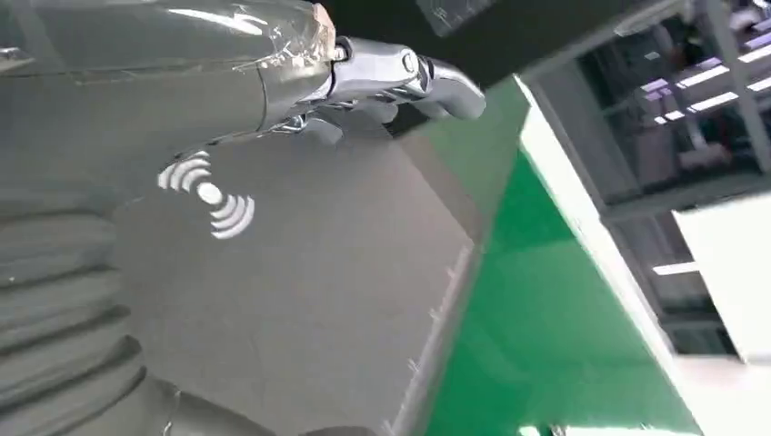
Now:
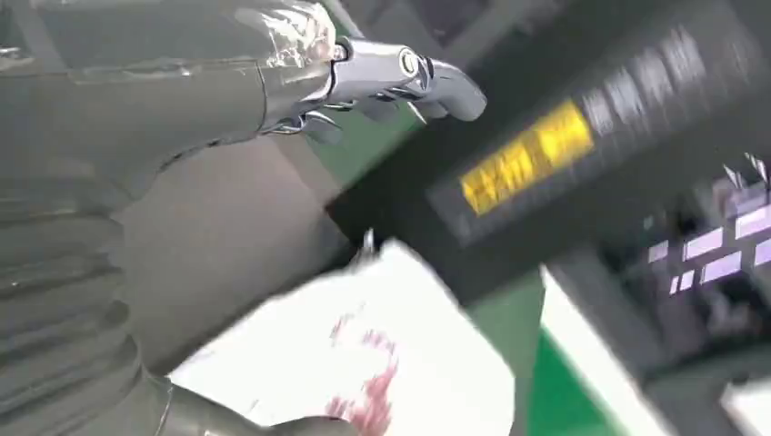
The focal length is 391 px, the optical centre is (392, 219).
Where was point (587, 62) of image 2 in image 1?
out of view
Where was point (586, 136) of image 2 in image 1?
out of view
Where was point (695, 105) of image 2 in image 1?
out of view
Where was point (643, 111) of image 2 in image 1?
out of view
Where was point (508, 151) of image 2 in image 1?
out of view
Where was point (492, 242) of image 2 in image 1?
[467, 41]
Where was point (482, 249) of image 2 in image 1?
[456, 49]
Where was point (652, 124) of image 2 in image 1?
out of view
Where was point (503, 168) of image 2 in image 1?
out of view
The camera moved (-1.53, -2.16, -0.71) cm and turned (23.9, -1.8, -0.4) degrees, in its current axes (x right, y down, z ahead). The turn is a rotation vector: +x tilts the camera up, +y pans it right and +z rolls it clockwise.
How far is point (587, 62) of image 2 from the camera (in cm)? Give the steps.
Match in image 1: out of view, so can't triangulate
Depth by eye ≈ 22.8 cm
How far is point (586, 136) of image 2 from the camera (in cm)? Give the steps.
Match in image 1: out of view, so can't triangulate
Depth by eye ≈ 24.1 cm
